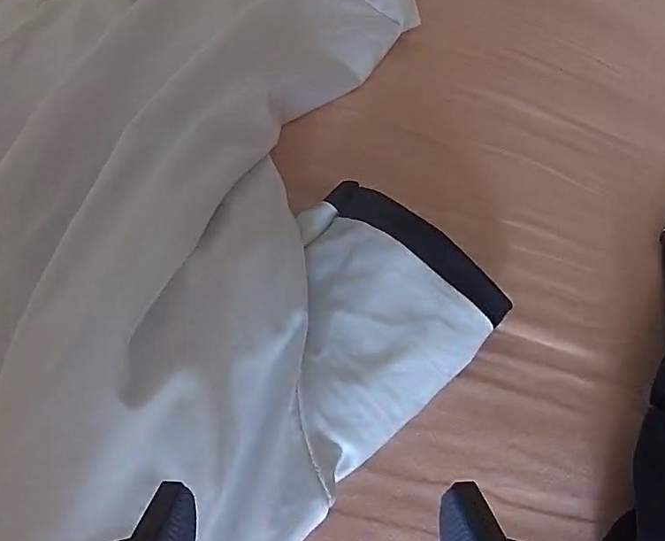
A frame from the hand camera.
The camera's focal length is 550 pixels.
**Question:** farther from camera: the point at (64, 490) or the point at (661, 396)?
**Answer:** The point at (661, 396).

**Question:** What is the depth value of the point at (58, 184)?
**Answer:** 23.1 centimetres.

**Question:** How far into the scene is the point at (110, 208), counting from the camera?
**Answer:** 20.9 centimetres.

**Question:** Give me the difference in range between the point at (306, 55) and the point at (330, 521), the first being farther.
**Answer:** 9.4 centimetres.

